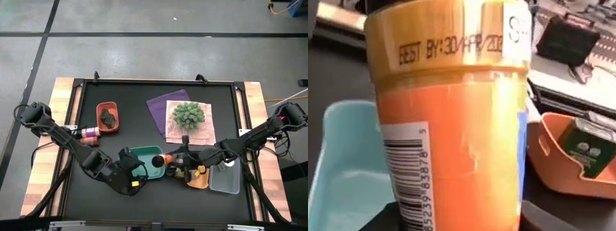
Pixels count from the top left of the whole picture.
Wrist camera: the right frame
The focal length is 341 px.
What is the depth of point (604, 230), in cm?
40.1
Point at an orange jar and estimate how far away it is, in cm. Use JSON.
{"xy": [451, 151], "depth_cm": 8.0}
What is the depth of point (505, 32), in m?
0.076
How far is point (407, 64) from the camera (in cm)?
7.7
